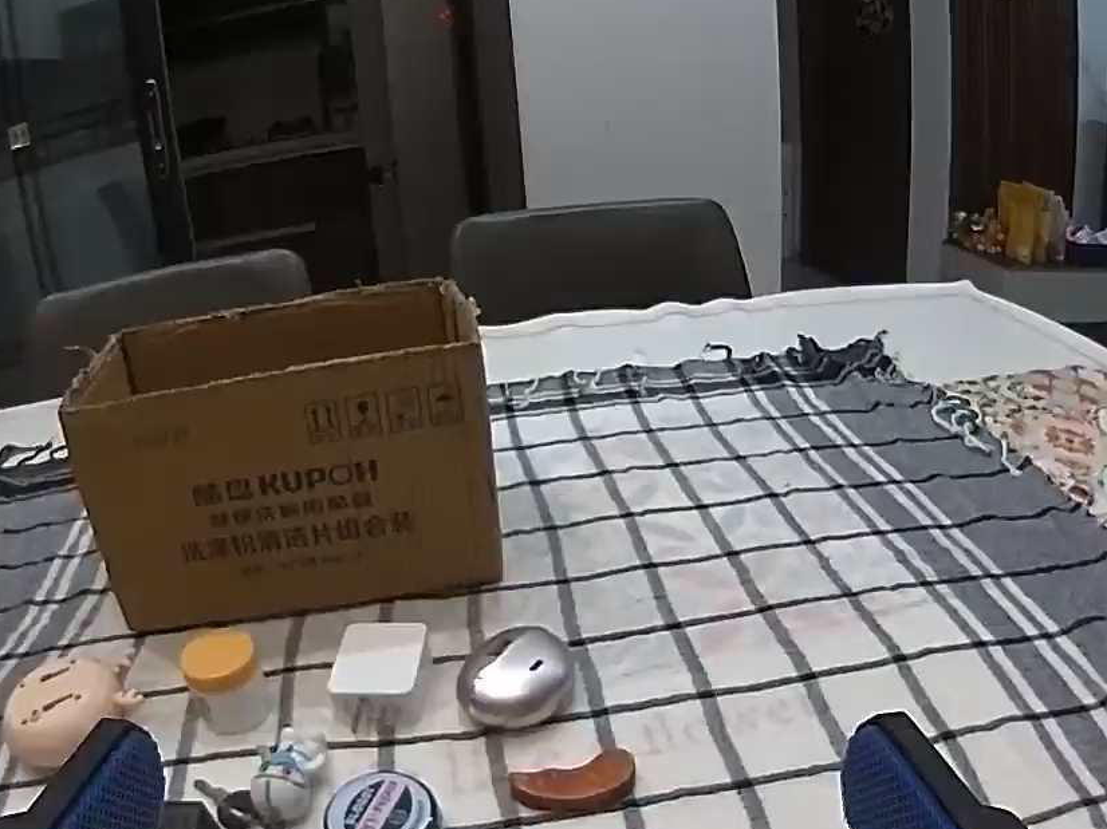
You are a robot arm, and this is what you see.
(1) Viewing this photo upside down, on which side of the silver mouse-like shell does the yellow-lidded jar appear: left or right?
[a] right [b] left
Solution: a
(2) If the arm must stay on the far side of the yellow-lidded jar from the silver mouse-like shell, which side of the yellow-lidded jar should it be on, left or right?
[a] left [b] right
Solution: a
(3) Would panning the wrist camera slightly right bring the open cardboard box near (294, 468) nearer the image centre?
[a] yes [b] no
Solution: b
